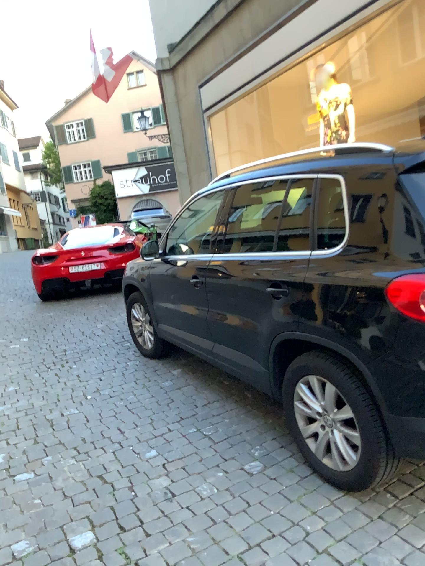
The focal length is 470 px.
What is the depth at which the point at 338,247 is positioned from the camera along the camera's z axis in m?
2.17

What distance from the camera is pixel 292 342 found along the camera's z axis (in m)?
2.60

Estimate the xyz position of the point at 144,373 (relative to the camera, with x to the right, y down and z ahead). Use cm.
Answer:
(-60, 86, 414)

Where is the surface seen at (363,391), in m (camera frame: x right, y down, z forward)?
(0.65, 0.49, 2.01)

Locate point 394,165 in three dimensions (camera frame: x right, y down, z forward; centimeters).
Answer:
(81, -49, 208)

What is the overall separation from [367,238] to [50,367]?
353 cm

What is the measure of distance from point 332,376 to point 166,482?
107 cm

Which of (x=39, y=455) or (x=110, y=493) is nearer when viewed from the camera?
(x=110, y=493)

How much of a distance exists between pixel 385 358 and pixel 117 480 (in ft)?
5.17

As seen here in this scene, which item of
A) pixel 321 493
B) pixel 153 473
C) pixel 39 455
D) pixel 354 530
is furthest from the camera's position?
pixel 39 455

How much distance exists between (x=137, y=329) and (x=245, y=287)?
6.88 ft

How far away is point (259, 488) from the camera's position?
2.36 meters

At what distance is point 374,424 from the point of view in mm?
1998

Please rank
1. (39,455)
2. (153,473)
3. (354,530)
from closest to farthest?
1. (354,530)
2. (153,473)
3. (39,455)

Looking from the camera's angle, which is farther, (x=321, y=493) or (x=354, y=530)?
(x=321, y=493)

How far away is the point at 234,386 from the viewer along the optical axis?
12.1ft

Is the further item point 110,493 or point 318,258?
point 110,493

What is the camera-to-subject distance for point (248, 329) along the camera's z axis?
2738 millimetres

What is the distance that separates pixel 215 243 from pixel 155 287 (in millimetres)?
1005

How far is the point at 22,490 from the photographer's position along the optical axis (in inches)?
98.6

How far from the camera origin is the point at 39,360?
479 cm

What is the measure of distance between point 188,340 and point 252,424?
0.84 metres

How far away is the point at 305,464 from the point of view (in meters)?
2.47
